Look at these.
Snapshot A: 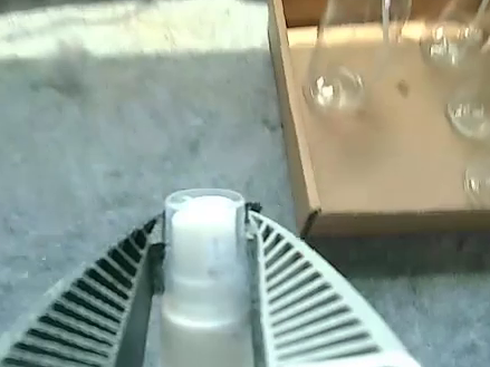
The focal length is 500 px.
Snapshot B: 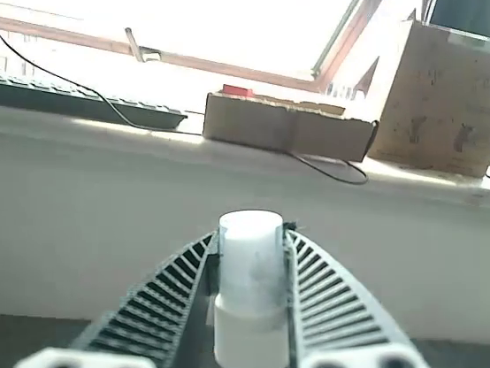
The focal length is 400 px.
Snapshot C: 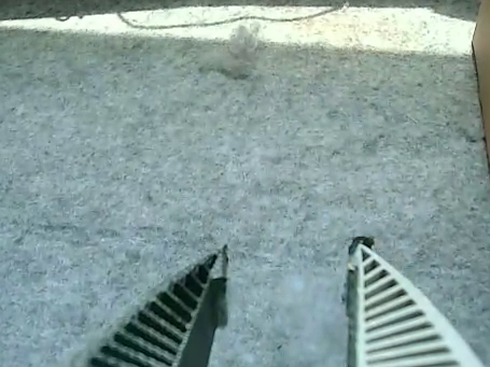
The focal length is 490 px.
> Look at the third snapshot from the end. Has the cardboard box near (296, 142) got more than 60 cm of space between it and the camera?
No.
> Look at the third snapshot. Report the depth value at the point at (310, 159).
25.6 cm.
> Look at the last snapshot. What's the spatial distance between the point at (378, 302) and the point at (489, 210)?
15.1 cm.
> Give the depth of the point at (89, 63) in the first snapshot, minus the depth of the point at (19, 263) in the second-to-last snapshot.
-14.2 cm.
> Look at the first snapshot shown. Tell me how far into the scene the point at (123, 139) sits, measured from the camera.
30.8 cm.
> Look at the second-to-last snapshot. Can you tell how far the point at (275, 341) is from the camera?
13.0 cm.
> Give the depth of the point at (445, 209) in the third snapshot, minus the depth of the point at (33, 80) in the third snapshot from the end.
-8.8 cm.
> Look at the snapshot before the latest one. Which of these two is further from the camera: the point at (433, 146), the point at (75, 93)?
The point at (433, 146).
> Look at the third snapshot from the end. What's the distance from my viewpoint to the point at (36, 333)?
9.0 cm.
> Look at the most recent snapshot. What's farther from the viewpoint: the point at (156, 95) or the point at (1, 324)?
The point at (156, 95).
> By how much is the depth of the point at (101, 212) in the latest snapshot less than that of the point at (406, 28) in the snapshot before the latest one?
24.0 cm.
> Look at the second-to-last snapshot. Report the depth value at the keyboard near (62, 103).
39.8 cm.
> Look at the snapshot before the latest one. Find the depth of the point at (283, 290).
12.9 cm.
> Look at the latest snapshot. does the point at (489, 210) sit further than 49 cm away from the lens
No.
